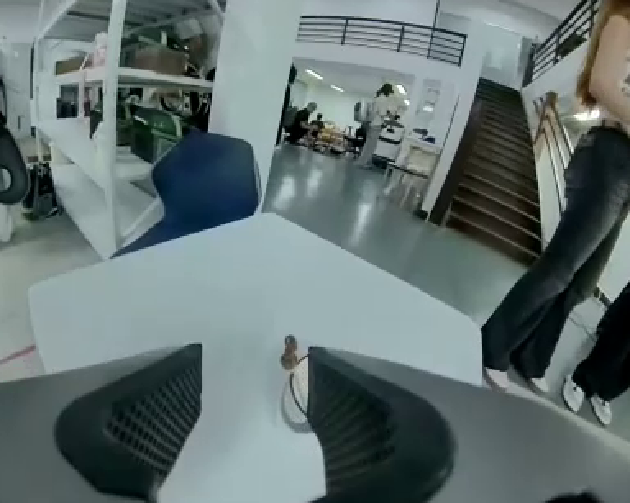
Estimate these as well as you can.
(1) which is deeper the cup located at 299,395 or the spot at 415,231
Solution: the spot at 415,231
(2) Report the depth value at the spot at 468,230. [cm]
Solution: 266.1 cm
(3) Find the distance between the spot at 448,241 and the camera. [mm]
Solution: 2368 mm
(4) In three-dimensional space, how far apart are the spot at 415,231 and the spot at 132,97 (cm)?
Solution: 254.1 cm
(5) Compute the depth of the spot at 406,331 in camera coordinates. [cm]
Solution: 46.7 cm
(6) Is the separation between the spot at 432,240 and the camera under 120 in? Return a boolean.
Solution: true
